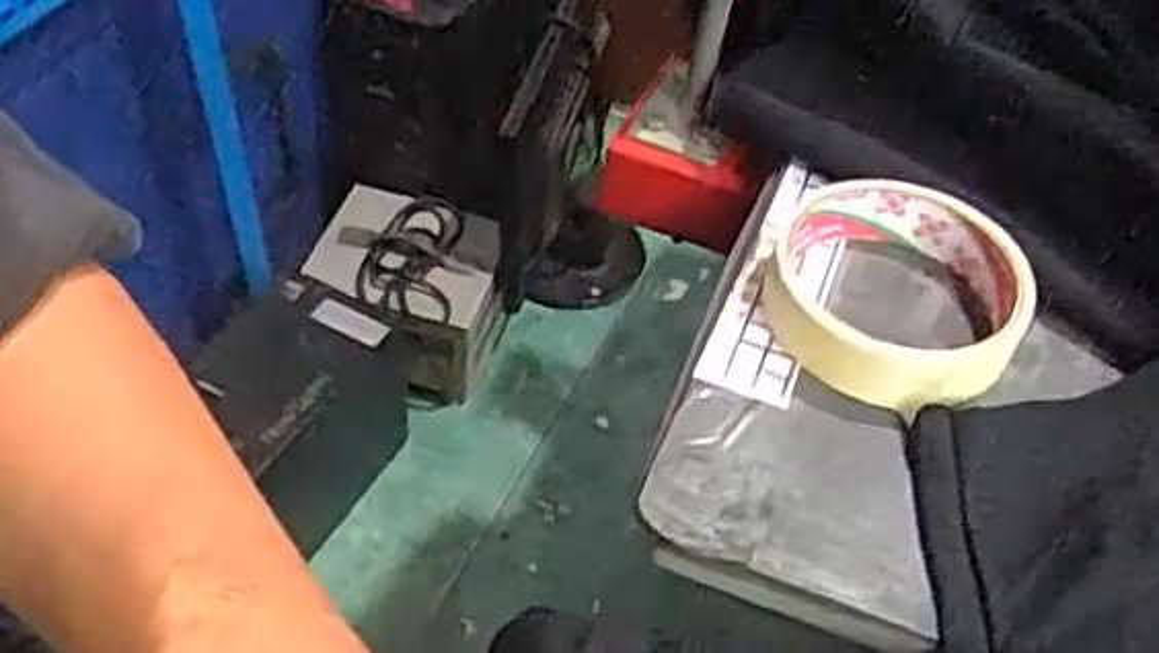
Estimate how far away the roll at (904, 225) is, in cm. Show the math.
Edge pixels: (761, 298), (1037, 298)
Actual size ~ 9.5 cm
Size in the image = 1037 - 761 = 276 px
Focal length ~ 1200 px
Distance = focal length * actual size / size in the image = 1200 * 9.5 / 276 = 41.3 cm
